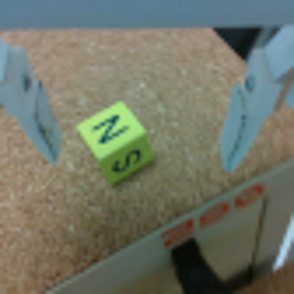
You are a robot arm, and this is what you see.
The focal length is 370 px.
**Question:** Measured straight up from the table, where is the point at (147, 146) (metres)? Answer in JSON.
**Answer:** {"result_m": 0.021}

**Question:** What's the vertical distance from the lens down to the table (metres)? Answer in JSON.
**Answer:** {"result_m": 0.214}

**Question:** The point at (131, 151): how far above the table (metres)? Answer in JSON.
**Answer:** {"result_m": 0.025}

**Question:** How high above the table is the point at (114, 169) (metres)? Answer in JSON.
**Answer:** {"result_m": 0.016}

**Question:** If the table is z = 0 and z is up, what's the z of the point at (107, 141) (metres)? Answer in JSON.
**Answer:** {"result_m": 0.034}

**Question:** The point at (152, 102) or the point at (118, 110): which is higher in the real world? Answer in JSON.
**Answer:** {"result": "point at (118, 110)"}

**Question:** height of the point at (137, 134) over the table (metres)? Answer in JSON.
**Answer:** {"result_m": 0.034}

